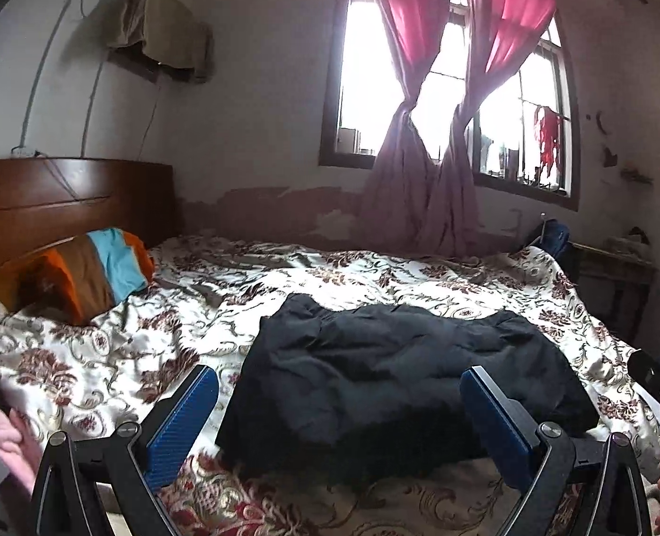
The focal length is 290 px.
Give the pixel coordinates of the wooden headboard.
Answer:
(60, 202)

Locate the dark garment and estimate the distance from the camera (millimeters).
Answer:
[391, 382], 325 millimeters

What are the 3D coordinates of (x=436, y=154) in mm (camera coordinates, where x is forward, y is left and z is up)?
(1481, -596, 645)

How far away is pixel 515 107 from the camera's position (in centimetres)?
140.9

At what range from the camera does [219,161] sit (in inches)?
59.81

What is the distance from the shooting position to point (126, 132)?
1.020 meters

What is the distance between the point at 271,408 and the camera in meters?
0.298

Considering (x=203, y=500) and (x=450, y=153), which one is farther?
(x=450, y=153)

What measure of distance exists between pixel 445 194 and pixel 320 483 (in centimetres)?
147.4

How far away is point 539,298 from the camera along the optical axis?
3.419 feet

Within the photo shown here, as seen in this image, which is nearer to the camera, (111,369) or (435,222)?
(111,369)

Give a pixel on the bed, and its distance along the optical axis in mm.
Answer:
[108, 358], 494 mm

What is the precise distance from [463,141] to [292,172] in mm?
977

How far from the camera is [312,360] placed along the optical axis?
14.60 inches

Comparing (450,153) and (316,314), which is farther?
(450,153)

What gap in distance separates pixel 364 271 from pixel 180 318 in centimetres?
73.4

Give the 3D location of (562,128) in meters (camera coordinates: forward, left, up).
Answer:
(1.376, -1.606, 1.012)

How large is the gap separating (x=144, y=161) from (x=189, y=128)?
40.2cm

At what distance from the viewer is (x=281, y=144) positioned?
59.01 inches

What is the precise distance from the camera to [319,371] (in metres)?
0.355
